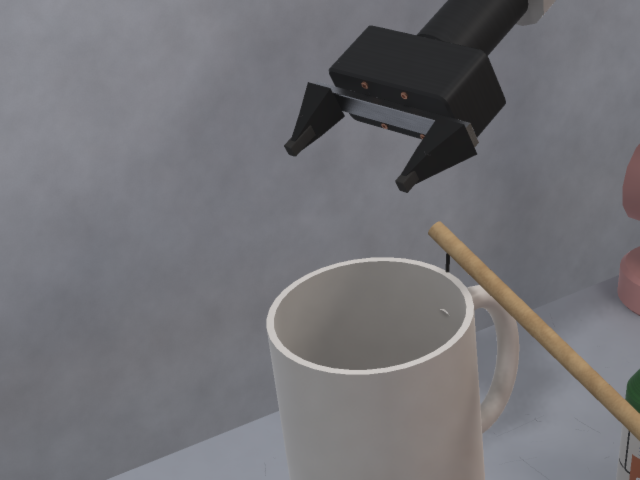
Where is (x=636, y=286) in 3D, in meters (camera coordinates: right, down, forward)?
(0.278, 0.041, 1.289)

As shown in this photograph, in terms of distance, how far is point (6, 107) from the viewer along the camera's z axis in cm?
110.9

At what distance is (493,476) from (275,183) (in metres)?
0.359

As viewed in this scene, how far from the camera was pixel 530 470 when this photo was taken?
1083mm

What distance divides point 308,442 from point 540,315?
741 mm

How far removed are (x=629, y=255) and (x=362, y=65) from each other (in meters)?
0.494

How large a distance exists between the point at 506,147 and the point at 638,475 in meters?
0.547

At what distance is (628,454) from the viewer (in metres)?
0.996

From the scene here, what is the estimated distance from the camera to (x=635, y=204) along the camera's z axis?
127.9 centimetres

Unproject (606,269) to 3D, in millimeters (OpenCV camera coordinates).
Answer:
(323, 33, 1653)

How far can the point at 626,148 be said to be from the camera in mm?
1598

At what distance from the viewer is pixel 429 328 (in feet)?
2.074

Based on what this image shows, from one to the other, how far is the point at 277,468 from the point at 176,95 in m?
0.323

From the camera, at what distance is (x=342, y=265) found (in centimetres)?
62.4

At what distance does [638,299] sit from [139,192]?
0.446 metres

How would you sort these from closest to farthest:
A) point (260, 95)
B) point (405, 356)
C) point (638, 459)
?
point (405, 356)
point (638, 459)
point (260, 95)

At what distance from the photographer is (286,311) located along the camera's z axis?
24.07 inches

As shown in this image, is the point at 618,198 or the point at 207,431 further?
the point at 618,198

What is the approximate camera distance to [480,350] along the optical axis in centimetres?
124.3

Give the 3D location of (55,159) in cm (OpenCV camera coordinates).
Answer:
(-20.8, -6.3, 115.2)

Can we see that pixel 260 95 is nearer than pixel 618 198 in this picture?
Yes

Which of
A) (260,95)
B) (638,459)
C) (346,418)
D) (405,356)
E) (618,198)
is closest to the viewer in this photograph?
(346,418)

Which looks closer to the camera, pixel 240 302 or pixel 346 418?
pixel 346 418
